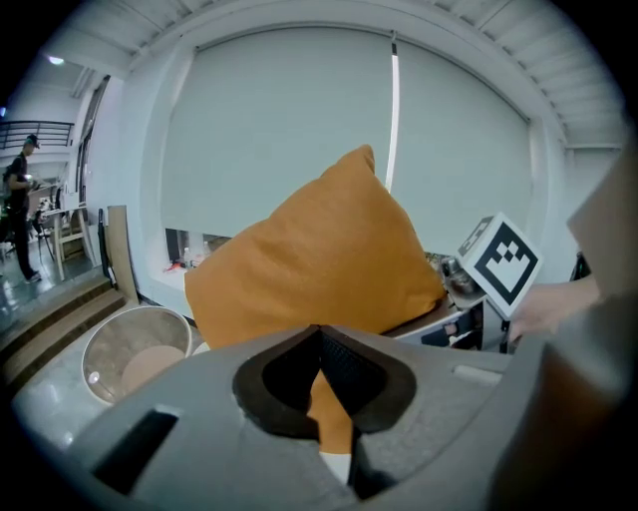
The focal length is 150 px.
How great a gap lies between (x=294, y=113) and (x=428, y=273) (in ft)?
3.580

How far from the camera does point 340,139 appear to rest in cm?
76.2

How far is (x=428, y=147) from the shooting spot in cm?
71.4

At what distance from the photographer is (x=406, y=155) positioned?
75.0 cm

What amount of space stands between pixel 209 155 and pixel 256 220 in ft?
1.971

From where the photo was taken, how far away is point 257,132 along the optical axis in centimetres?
76.4

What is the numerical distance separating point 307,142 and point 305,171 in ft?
0.593

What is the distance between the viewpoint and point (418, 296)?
0.437 feet

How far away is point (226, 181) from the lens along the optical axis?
856 millimetres

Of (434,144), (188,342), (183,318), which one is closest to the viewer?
(188,342)

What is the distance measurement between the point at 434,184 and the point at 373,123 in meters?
0.537

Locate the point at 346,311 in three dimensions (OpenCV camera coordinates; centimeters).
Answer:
(2.6, 5.7, 13.7)

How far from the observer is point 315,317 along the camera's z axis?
0.139 m

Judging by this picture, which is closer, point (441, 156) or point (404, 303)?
point (404, 303)

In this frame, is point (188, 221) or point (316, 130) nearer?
point (316, 130)

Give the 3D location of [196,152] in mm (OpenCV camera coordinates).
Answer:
(-888, -732, 795)

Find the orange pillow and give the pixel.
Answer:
(308, 259)

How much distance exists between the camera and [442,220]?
32.93 inches
